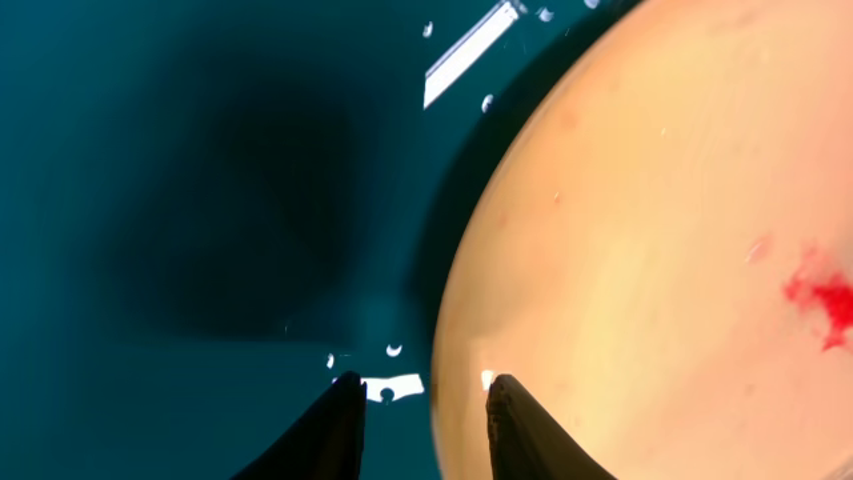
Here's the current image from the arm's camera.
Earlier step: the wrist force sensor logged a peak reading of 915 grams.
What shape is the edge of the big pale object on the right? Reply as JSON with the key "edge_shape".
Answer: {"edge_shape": "curved"}
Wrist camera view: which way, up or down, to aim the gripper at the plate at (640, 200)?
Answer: Up
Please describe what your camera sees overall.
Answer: A large, pale, peach-toned round object with a red mark on it fills the right side, resting on a dark teal surface. The surface has bright white reflections and small droplet-like spots, and a dark shadow lies on the left. Two dark gripper fingertips reach in from the bottom edge.
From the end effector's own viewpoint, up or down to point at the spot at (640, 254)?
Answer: Up
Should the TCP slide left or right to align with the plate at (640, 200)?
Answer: Right
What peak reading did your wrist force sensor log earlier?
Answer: The wrist force sensor logged a peak of 915 grams.
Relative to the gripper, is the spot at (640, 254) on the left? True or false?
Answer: False
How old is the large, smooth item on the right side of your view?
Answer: Can't tell its age from a photo.
